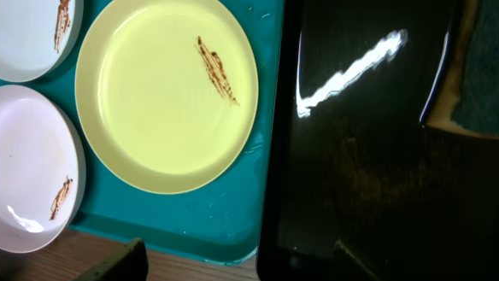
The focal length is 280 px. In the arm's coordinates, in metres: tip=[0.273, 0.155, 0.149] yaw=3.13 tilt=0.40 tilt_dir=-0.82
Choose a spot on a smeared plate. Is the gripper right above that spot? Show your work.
Smeared plate: at (22, 31)
Where the gripper would land: (287, 169)
Gap right in the image ≈ -0.303 m
Gap up in the image ≈ 0.138 m
Image right, in the arm's axes = (cos(yaw), sin(yaw)) = (cos(3.13), sin(3.13)) = (-1.000, 0.012)
Image up, in the arm's axes = (-sin(yaw), cos(yaw)) = (-0.012, -1.000)
Move = gap right * image right + gap up * image up = -0.303 * (-1.000, 0.012) + 0.138 * (-0.012, -1.000) = (0.301, -0.142) m
New position = tip + move = (0.273, 0.155) + (0.301, -0.142) = (0.574, 0.013) m
Length of the move = sqrt(0.301^2 + (-0.142)^2) = 0.333 m
Lined up (within 0.02 m)? 0.333 >= 0.02, so no
